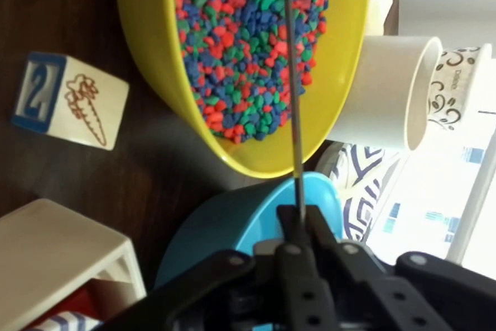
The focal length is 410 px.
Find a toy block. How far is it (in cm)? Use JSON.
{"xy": [89, 104], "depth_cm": 15.9}
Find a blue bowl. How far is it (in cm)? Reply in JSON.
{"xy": [206, 224], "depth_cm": 23.4}
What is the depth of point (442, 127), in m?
0.39
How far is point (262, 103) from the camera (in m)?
0.22
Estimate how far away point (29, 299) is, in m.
0.13
